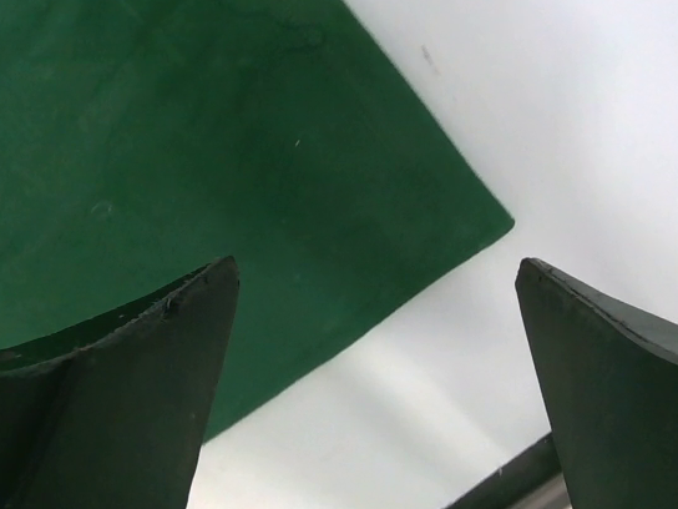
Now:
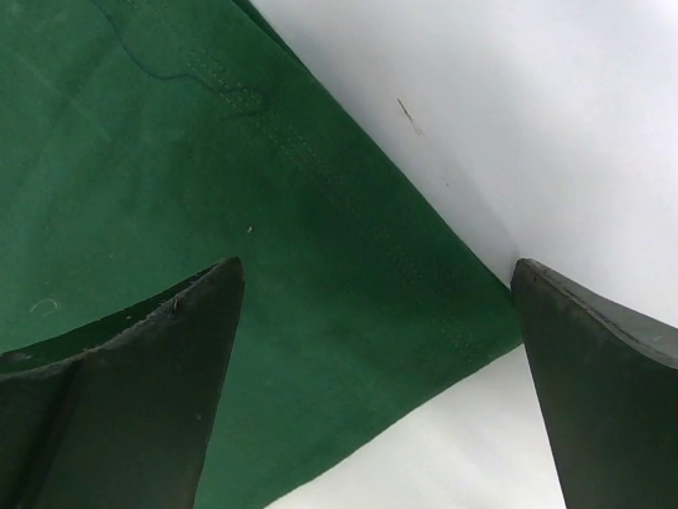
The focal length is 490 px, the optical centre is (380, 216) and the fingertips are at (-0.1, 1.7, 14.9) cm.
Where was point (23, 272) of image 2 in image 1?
[82, 178]
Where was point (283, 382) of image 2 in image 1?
[310, 275]
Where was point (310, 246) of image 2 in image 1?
[345, 158]
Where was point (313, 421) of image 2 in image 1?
[333, 308]
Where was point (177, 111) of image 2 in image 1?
[248, 42]
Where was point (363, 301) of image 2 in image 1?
[383, 204]
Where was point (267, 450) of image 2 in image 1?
[291, 337]
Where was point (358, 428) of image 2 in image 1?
[370, 312]
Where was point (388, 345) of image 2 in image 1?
[400, 240]
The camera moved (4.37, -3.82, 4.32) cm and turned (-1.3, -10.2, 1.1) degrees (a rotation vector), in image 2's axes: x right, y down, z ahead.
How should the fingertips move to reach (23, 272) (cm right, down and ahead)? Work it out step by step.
Same point in image 1: (82, 178)
Lens distortion: small
Without the rotation = (82, 178) rotated by (1.3, 10.2, -1.1) degrees = (190, 175)
Disparity in x = 190 − 23 = 167 px
Pixels from centre = 190 − 380 = -190 px
Depth = (focal length × move right − pixels from centre × move ahead) / disparity = (490 × 4.37 − (-190) × 4.32) / 167 = (2141.3 − (-820.8)) / 167 = 2962.1 / 167 = 17.7 cm
Right of the camera ≈ -13.1 cm
Down from the camera ≈ 2.0 cm
From the fingertips = (right, down, depth) − fingertips = (-13.1, 2.0, 17.7) − (-0.1, 1.7, 14.9) = (-13.0, 0.3, 2.8) cm
Between the fingers? no
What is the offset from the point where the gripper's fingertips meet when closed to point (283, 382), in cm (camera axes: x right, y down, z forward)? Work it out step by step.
Same point in image 1: (310, 275)
Lens distortion: small
Without the rotation = (310, 275) rotated by (1.3, 10.2, -1.1) degrees = (399, 264)
Disparity in y = 264 − 382 = -118 px
Pixels from centre = 264 − 216 = 48 px
Depth = (focal length × move down − pixels from centre × move ahead) / disparity = (490 × (-3.82) − 48 × 4.32) / (-118) = (-1871.8 − 207.36) / (-118) = -2079.16 / (-118) = 17.6 cm
Right of the camera = (x − centre x) × depth / focal length = (283 − 380) × 17.6 / 490 = -3.5 cm
Down from the camera = (y − centre y) × depth / focal length = (382 − 216) × 17.6 / 490 = 6.0 cm
From the fingertips = (right, down, depth) − fingertips = (-3.5, 6.0, 17.6) − (-0.1, 1.7, 14.9) = (-3.4, 4.3, 2.7) cm
Between the fingers? no
